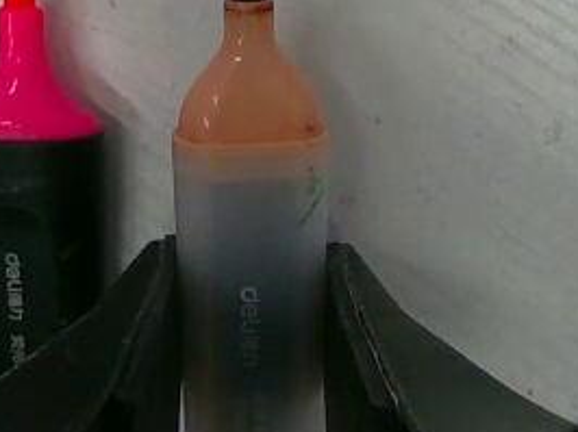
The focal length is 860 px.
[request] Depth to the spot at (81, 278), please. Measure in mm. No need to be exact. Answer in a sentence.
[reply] Its depth is about 149 mm.
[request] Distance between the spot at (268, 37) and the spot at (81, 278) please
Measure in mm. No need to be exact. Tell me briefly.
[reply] Around 56 mm, point to point.
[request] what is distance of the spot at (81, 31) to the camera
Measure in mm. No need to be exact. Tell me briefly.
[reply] Looks like 147 mm.
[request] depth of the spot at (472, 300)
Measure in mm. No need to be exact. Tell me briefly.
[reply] 155 mm.
